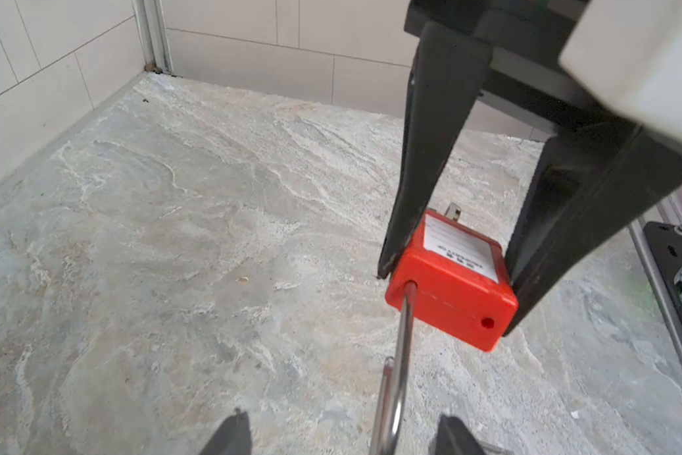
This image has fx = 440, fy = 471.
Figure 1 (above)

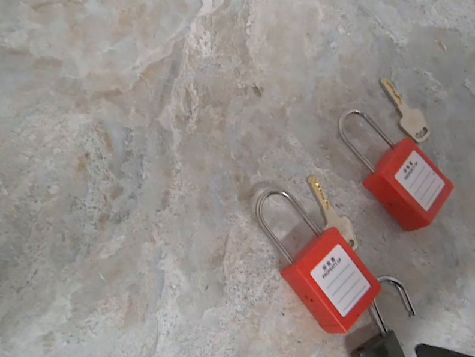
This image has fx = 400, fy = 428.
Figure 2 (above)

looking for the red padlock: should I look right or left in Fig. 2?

right

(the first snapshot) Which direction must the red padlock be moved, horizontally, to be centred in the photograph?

left

